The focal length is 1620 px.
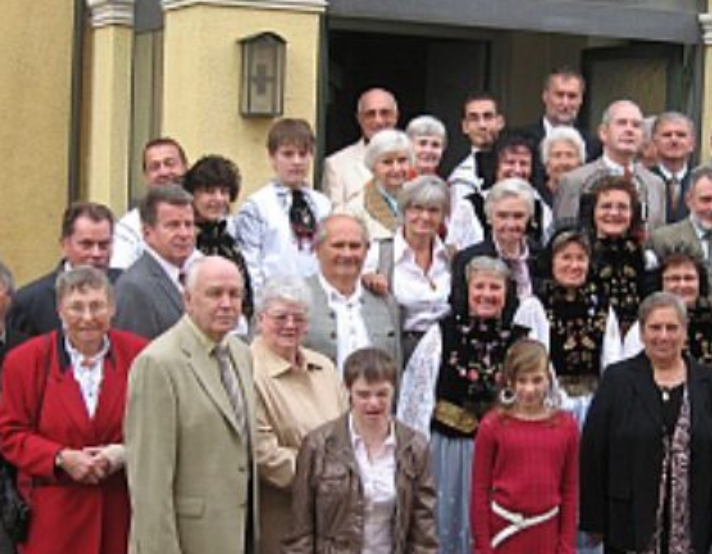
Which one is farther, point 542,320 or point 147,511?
point 542,320

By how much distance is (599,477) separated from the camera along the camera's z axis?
6582 mm

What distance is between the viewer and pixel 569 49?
1164 centimetres

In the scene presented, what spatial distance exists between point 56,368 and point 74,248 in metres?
0.70

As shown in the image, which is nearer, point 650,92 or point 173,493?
point 173,493

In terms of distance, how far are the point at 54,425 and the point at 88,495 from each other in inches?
10.8

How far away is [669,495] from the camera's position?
6.48 metres

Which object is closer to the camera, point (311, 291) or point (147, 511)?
point (147, 511)

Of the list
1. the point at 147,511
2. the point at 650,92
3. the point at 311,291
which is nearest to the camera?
the point at 147,511

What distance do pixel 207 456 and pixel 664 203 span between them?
335 centimetres

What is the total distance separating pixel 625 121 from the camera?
25.9 feet

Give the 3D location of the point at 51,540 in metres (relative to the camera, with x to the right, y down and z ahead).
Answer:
(-1.08, 0.93, 5.81)

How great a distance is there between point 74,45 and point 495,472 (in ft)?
20.1

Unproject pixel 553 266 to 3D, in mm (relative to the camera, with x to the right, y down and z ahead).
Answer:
(835, -46, 6839)

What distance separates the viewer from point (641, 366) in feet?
21.7

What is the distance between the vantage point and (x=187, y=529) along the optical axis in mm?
5588

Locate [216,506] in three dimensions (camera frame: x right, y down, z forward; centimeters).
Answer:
(-48, 79, 560)

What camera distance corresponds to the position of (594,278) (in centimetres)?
696

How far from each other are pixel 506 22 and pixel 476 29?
137 centimetres

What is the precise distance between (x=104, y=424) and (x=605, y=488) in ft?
6.81

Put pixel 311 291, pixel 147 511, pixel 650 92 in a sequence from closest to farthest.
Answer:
pixel 147 511, pixel 311 291, pixel 650 92

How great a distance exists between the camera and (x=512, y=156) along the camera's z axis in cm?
787

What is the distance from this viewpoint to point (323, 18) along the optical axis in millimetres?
9455
